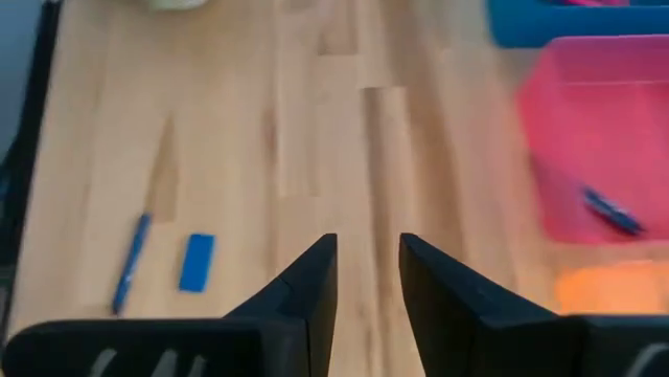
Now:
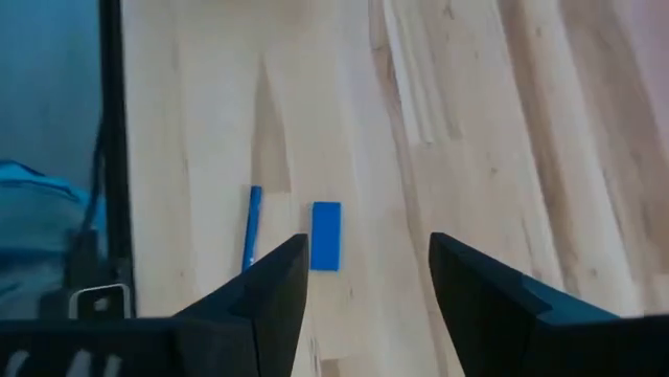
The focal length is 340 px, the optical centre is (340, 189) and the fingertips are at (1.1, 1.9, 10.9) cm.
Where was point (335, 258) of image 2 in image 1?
[202, 282]
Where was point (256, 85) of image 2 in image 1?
[163, 130]
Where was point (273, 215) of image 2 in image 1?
[155, 240]
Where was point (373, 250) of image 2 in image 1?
[234, 279]
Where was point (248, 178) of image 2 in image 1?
[141, 206]
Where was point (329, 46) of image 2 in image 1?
[228, 109]
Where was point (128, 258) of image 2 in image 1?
[12, 266]
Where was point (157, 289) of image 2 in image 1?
[35, 301]
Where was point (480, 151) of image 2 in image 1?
[331, 208]
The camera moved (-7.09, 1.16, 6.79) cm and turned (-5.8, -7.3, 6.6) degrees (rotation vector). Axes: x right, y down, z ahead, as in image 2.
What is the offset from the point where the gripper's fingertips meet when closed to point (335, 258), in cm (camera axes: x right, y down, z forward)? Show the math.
Match in image 1: (202, 282)
Lens distortion: small
With the camera's turn undone = (202, 282) rotated by (5.8, 7.3, -6.6) degrees = (262, 255)
Parallax in x = 262 - 335 = -73 px
Pixels from centre = 262 - 340 = -78 px
Depth = (focal length · move right - pixels from centre · move ahead) / parallax = (340 · (-7.09) - (-78) · 6.79) / (-73) = (-2410.6 - (-529.62)) / (-73) = -1880.98 / (-73) = 25.8 cm
Right of the camera = (x - centre x) · depth / focal length = (335 - 340) · 25.8 / 340 = -0.4 cm
Down from the camera = (y - centre y) · depth / focal length = (258 - 189) · 25.8 / 340 = 5.2 cm
Offset = (right, down, depth) - fingertips = (-0.4, 5.2, 25.8) - (1.1, 1.9, 10.9) = (-1.5, 3.3, 14.9) cm
Is that point where the fingertips would close? no
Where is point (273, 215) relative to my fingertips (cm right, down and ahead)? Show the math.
Match in image 1: (155, 240)
Lens distortion: small
With the camera's turn undone = (155, 240) rotated by (5.8, 7.3, -6.6) degrees = (214, 220)
Parallax in x = 214 - 273 = -59 px
Pixels from centre = 214 - 340 = -126 px
Depth = (focal length · move right - pixels from centre · move ahead) / parallax = (340 · (-7.09) - (-126) · 6.79) / (-59) = (-2410.6 - (-855.54)) / (-59) = -1555.06 / (-59) = 26.4 cm
Right of the camera = (x - centre x) · depth / focal length = (273 - 340) · 26.4 / 340 = -5.2 cm
Down from the camera = (y - centre y) · depth / focal length = (215 - 189) · 26.4 / 340 = 2.0 cm
Offset = (right, down, depth) - fingertips = (-5.2, 2.0, 26.4) - (1.1, 1.9, 10.9) = (-6.3, 0.1, 15.5) cm
Is that point where the fingertips would close? no
